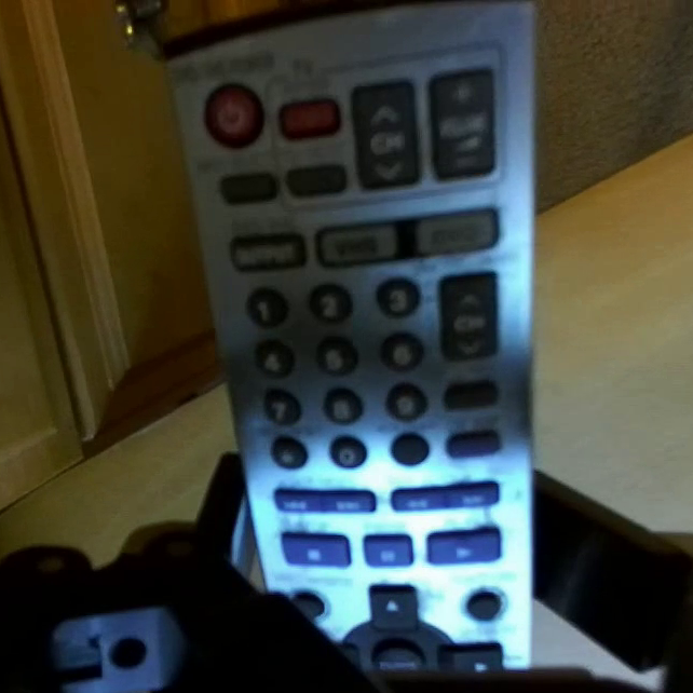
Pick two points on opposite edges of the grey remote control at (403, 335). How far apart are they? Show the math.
Real span ~ 4.9 cm
Endpoints: (217, 335), (531, 335)
Span in the image = 531 - 217 = 314 px
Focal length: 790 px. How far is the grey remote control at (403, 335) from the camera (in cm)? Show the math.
Distance from the camera = focal length * real span / span in the image = 790 * 4.9 / 314 = 12.3 cm
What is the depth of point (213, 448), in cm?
24.7
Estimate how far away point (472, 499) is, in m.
0.132
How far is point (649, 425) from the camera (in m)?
0.189
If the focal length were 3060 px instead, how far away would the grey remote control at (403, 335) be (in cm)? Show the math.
Distance from the camera = focal length * real span / span in the image = 3060 * 4.9 / 314 = 47.8 cm
